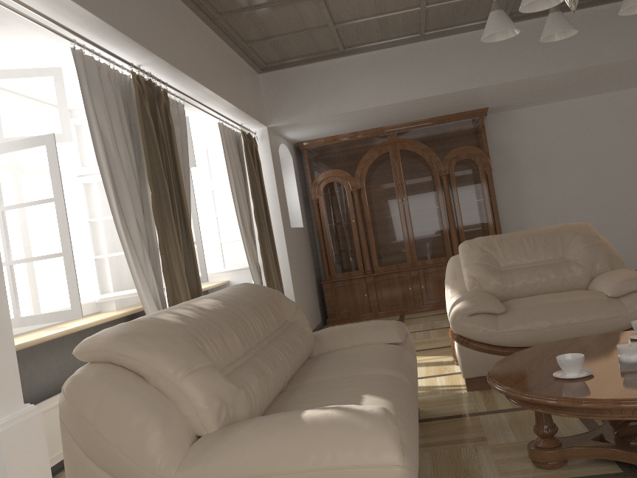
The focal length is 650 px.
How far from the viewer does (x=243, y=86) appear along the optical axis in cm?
600

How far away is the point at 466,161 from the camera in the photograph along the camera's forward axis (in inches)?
310

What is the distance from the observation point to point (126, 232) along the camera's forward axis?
3507mm

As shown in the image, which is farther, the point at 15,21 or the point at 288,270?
the point at 288,270

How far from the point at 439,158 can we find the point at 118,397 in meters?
6.46

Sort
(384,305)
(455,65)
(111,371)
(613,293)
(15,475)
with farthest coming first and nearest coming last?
(384,305), (455,65), (613,293), (15,475), (111,371)

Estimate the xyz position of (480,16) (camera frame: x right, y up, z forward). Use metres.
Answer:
(1.53, 2.10, 6.14)

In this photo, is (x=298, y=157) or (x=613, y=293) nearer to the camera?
(x=613, y=293)

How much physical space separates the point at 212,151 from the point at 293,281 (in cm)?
159

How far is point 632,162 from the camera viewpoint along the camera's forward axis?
8.11 meters

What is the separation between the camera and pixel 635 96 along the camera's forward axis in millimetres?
8083

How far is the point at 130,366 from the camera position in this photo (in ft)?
6.74

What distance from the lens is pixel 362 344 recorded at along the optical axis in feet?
11.7

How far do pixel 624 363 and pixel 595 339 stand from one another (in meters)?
0.62

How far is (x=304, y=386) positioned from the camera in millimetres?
2817

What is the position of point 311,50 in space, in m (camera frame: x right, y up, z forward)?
(-0.06, 1.84, 6.37)

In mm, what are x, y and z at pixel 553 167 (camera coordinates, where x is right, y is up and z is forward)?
(2973, 907, 8254)

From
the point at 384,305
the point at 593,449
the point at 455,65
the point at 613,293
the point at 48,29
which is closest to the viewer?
the point at 593,449

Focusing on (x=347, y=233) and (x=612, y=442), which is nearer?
(x=612, y=442)

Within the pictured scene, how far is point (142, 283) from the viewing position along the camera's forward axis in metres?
3.62

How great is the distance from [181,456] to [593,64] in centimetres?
578

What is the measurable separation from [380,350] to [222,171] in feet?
13.1

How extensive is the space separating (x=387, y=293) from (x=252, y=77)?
3.14m
